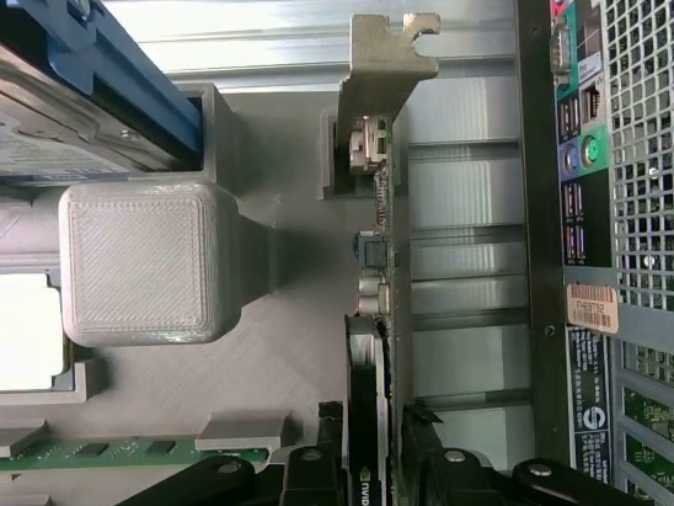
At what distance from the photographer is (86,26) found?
0.334ft

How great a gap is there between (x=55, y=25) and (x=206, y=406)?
17.5 centimetres

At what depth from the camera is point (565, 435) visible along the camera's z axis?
212 millimetres

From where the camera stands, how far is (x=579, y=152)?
192 mm

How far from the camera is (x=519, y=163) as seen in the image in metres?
0.228

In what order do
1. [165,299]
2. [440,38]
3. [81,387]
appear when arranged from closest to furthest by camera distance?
[165,299] < [81,387] < [440,38]

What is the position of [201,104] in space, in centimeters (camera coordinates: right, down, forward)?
(-5.1, -5.6, 18.6)

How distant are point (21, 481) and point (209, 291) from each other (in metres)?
0.208

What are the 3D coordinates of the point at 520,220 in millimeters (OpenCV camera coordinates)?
(88, -15, 228)

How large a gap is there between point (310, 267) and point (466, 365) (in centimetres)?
8.8

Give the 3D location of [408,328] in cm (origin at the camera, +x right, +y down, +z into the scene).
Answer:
(3.4, 3.6, 22.9)

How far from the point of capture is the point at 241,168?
221mm

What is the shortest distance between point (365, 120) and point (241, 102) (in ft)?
0.334

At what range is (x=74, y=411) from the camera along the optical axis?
22.2 cm

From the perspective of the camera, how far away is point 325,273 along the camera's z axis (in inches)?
8.83

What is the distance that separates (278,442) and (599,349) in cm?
14.7

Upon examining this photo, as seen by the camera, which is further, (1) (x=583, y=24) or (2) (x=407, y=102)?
(2) (x=407, y=102)

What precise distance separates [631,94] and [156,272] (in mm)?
160

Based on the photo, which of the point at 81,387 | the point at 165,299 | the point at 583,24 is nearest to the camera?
the point at 165,299

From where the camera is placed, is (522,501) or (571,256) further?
(571,256)

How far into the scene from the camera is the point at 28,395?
0.689ft

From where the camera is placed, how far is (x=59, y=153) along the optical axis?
0.155 meters

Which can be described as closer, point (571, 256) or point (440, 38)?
point (571, 256)
